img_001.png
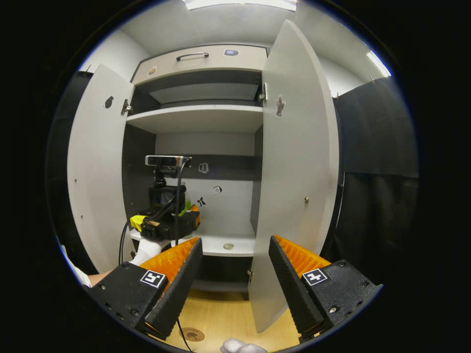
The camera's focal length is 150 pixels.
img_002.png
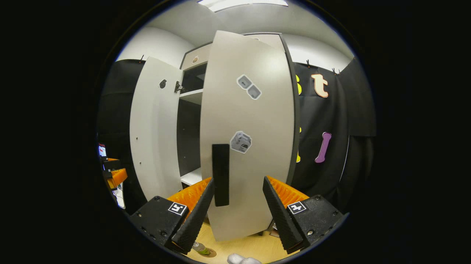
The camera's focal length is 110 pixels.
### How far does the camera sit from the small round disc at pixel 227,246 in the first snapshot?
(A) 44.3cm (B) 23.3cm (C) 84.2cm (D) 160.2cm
A

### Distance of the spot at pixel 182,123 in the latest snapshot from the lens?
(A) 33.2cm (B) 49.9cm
B

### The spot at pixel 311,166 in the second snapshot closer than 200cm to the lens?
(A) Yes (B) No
A

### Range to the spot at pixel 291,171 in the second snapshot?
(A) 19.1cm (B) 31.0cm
B

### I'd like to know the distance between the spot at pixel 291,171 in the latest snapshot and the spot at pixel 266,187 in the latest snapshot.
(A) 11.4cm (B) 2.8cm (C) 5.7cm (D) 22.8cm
D

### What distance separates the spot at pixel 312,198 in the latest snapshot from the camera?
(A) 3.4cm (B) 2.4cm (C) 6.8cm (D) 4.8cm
C

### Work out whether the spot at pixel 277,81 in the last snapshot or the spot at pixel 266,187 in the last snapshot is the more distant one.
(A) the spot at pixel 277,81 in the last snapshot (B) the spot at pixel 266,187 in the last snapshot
A

